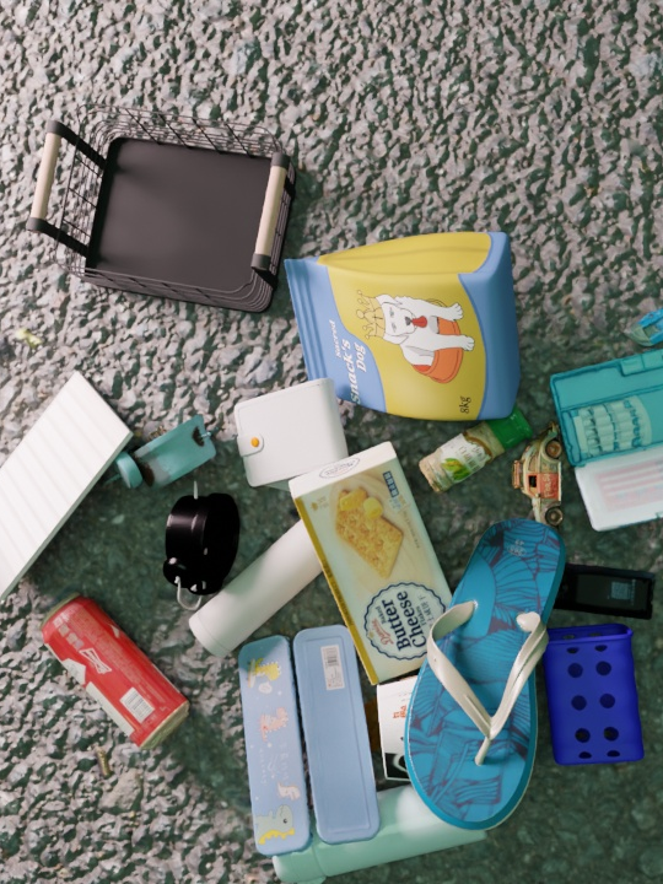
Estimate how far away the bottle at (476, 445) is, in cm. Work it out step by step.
Edges: (426, 479), (524, 416)
Actual span ≈ 11.3 cm
Apparent span = sqrt((524 - 426)^2 + (479 - 416)^2) = 117 px
Focal length ≈ 1130 px
Distance = focal length * actual span / apparent span = 1130 * 11.3 / 117 = 109.1 cm
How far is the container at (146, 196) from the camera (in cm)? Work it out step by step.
Edges: (35, 183), (288, 225)
Actual span ≈ 25.4 cm
Apparent span = sqrt((288 - 35)^2 + (225 - 183)^2) = 256 px
Distance = focal length * actual span / apparent span = 1130 * 25.4 / 256 = 112.1 cm
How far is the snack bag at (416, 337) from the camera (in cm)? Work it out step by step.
Edges: (298, 325), (517, 327)
Actual span ≈ 20.6 cm
Apparent span = sqrt((517 - 298)^2 + (327 - 325)^2) = 219 px
Distance = focal length * actual span / apparent span = 1130 * 20.6 / 219 = 106.3 cm
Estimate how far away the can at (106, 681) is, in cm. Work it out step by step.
Edges: (55, 608), (172, 732)
Actual span ≈ 17.1 cm
Apparent span = sqrt((172 - 55)^2 + (732 - 608)^2) = 170 px
Distance = focal length * actual span / apparent span = 1130 * 17.1 / 170 = 113.7 cm
